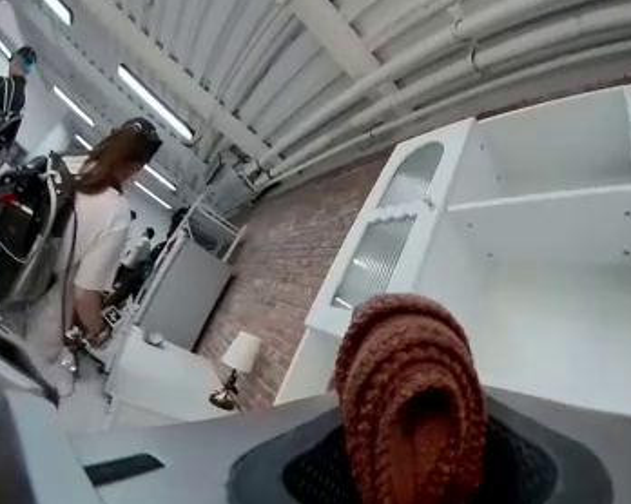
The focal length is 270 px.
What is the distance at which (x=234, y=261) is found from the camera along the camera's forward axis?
10.212 feet

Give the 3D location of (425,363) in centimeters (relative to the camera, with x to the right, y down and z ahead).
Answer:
(2.8, 3.1, 6.8)

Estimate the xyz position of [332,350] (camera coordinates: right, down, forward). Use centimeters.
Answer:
(3.6, 26.0, 71.8)

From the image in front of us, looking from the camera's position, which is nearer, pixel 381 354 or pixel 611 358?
pixel 381 354

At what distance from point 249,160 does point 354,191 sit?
2440 millimetres

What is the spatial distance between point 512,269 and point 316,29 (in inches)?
70.76

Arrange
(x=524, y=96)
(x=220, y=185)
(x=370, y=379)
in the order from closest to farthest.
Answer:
(x=370, y=379)
(x=524, y=96)
(x=220, y=185)

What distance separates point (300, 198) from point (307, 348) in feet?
6.684

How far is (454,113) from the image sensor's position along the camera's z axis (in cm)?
128.6

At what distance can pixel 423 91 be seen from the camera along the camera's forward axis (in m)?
1.234

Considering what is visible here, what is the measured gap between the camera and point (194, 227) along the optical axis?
3551 mm

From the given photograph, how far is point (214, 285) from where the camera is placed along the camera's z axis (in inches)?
103.80

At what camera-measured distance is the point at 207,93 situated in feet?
9.991

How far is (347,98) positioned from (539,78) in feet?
3.620

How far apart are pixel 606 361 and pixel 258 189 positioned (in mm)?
3583

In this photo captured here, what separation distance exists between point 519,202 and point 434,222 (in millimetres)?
175

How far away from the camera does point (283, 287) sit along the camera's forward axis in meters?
1.771

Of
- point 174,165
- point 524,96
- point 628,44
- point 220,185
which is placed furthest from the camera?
point 174,165

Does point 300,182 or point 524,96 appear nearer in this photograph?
point 524,96

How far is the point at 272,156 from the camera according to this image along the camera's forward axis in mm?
2676

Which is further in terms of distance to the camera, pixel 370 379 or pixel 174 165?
pixel 174 165

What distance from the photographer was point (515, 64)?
0.841 meters

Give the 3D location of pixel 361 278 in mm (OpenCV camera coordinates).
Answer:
(102, 60, 623)
